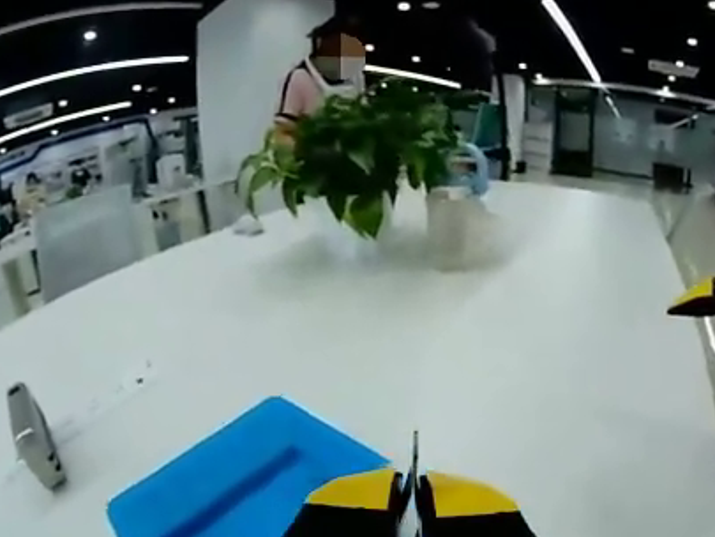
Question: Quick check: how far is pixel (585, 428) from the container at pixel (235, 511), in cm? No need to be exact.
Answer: 30

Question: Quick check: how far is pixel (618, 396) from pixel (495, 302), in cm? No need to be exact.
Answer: 24

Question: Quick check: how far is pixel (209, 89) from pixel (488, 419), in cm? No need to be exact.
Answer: 414

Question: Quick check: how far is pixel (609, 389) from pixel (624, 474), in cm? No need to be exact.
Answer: 11

